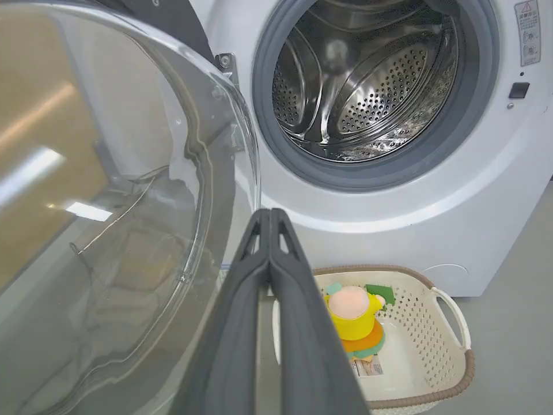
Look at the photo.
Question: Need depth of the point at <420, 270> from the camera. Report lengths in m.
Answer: Roughly 0.574 meters.

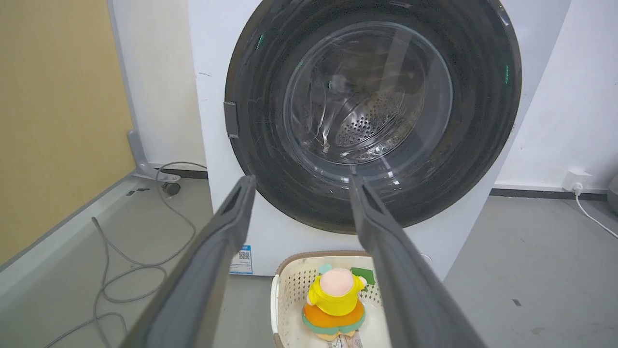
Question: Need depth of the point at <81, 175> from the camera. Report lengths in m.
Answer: Roughly 0.752 meters.

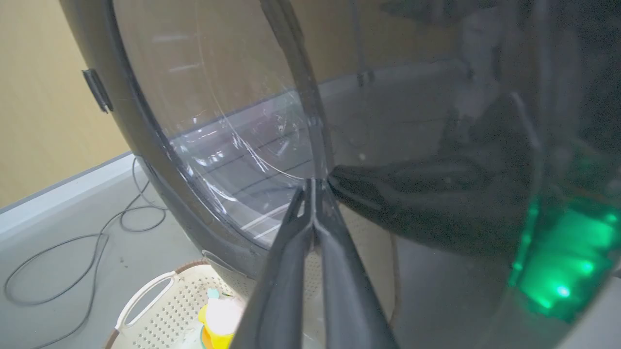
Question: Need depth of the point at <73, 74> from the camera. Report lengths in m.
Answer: Roughly 0.717 meters.

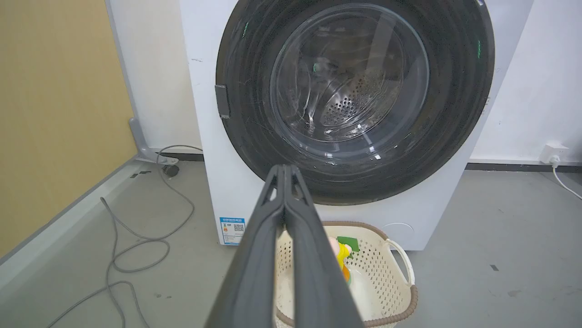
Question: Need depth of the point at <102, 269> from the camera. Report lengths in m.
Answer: Roughly 0.614 meters.

